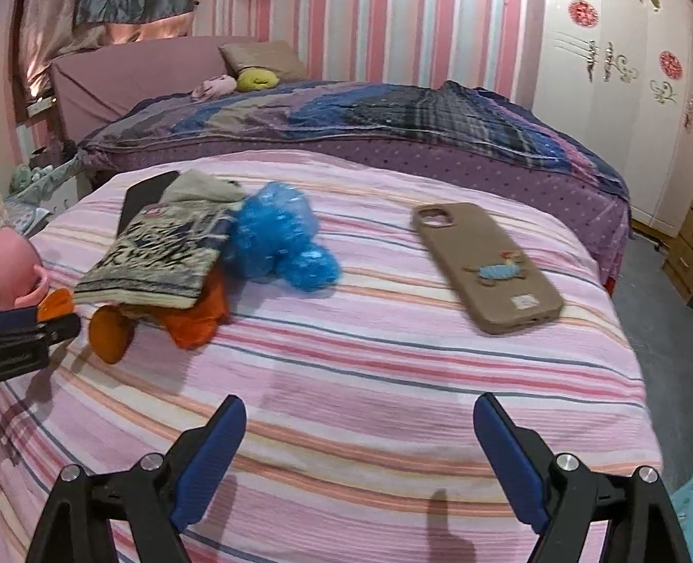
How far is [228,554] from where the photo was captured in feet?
0.287

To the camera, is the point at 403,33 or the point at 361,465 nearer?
the point at 361,465

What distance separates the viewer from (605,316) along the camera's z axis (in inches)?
7.66

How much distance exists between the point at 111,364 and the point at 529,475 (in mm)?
220

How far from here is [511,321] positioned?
7.07 inches

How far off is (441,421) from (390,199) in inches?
8.83

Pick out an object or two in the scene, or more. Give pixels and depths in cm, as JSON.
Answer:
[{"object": "bed", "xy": [357, 115], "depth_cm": 79.0}, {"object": "blue bag", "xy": [278, 241], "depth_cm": 20.1}, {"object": "wrapper", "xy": [158, 256], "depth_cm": 16.5}, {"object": "brown phone case", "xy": [487, 266], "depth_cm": 21.8}, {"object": "peel", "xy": [195, 319], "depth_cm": 17.2}]

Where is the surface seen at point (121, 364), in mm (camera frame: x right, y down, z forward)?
(-142, 49, 160)

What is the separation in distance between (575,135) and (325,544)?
2.330 m

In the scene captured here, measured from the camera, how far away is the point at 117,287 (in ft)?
0.474

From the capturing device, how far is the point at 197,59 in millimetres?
1656

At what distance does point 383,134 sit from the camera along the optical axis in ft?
2.402

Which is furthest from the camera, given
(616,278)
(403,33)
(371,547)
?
(403,33)

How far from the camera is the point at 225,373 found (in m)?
0.160

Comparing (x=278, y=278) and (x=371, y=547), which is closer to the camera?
(x=371, y=547)

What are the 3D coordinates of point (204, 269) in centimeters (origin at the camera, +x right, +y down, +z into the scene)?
(-7.5, -0.7, 15.7)

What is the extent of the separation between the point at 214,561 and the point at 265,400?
0.085m

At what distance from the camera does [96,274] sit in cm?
15.2
